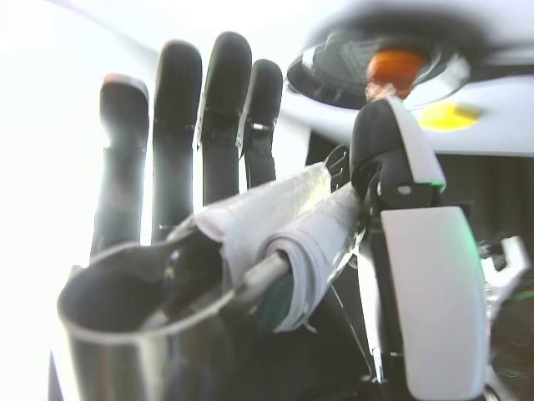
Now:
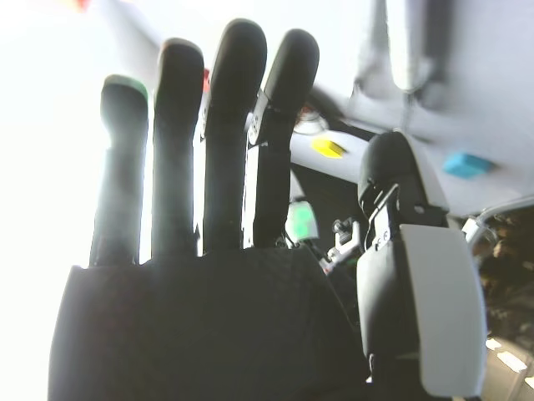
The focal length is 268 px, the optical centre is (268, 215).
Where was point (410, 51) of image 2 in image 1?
out of view
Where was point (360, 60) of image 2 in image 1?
out of view
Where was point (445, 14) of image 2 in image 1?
out of view
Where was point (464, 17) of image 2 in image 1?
out of view
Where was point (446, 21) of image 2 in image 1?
out of view
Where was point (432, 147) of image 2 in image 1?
out of view
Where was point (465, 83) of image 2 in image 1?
out of view
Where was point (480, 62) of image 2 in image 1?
out of view
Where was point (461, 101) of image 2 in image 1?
out of view
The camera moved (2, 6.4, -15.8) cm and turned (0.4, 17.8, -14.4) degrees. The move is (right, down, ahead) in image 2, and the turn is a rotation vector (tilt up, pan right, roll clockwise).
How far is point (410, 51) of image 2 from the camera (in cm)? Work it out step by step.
Same point in image 1: out of view, so can't triangulate
Estimated depth ~ 21.8 cm
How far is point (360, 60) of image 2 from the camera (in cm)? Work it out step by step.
Same point in image 1: out of view, so can't triangulate
Estimated depth ~ 26.0 cm
